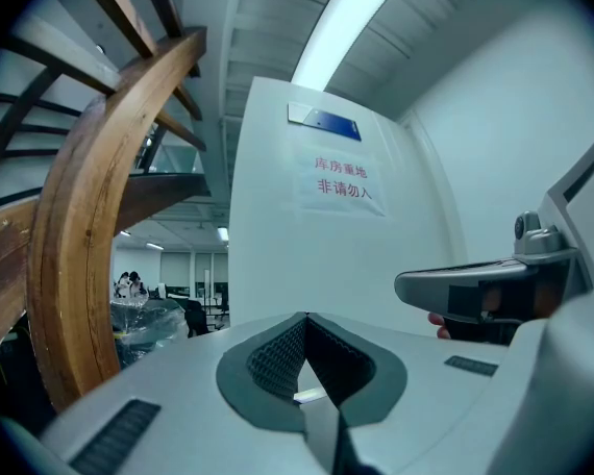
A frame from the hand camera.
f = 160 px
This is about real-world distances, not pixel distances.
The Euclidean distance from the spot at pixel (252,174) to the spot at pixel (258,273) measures 22.9 cm.
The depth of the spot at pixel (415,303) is 9.2 cm.
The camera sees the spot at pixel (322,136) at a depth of 44.7 cm.
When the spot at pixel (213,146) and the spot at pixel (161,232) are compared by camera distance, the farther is the spot at pixel (161,232).
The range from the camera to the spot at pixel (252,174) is 35.5 cm.
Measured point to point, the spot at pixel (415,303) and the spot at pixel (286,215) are 30.3 cm apart.
